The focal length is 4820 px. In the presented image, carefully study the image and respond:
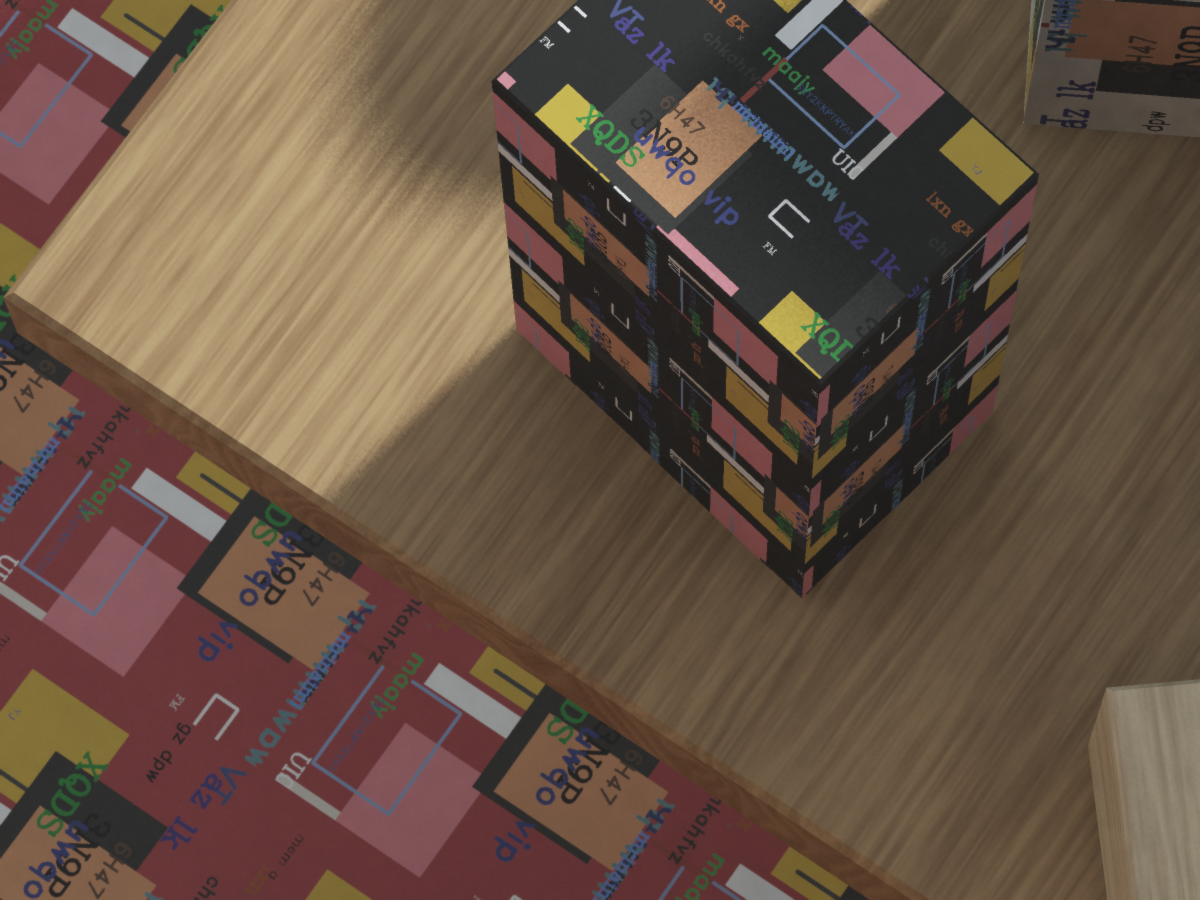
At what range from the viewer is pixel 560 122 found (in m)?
0.991

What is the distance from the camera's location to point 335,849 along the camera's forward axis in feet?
6.561

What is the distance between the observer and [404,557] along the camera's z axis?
112.8 centimetres

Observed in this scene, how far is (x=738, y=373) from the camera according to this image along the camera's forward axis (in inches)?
39.98

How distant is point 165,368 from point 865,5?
0.626 ft

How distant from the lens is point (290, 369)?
3.745ft

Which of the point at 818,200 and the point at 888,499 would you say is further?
the point at 888,499

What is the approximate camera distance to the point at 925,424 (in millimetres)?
1084

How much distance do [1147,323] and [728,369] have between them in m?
0.160

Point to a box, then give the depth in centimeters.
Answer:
(762, 254), 98.1 centimeters

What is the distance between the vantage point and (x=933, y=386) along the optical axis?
1060 millimetres

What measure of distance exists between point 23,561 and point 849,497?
1009mm

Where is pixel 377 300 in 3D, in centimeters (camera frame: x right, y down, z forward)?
(-5.3, -3.6, 114.6)

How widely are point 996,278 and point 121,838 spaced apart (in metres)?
1.033

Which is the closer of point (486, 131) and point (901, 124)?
point (901, 124)

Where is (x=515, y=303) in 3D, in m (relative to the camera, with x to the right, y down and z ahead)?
(-0.020, -0.034, 1.124)

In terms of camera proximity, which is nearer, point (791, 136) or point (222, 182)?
point (791, 136)

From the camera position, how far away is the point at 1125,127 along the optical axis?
1153 millimetres
